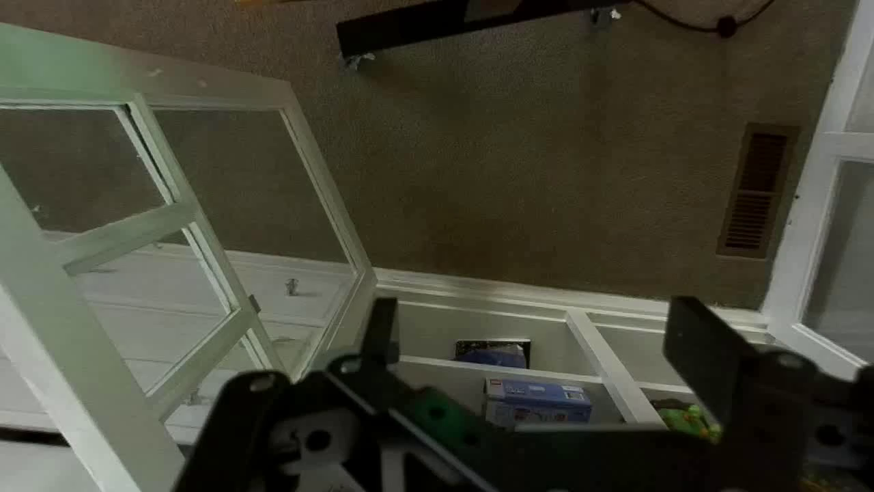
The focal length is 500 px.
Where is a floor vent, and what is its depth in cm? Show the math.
Position in the image: (769, 139)
Edge pixels: (740, 256), (773, 125)
Size in the image = √((773 - 740)² + (256 - 125)²) = 135 px
Actual size ≈ 33.2 cm
Depth = focal length · actual size / size in the image = 500 · 33.2 / 135 = 123.0 cm
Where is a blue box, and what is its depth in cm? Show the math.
Position in the image: (526, 402)
Edge pixels: (485, 401), (590, 408)
Size in the image = √((590 - 485)² + (408 - 401)²) = 105 px
Actual size ≈ 19.4 cm
Depth = focal length · actual size / size in the image = 500 · 19.4 / 105 = 92.4 cm
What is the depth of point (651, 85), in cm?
117.9
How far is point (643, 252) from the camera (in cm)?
131.2
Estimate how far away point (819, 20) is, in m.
1.13
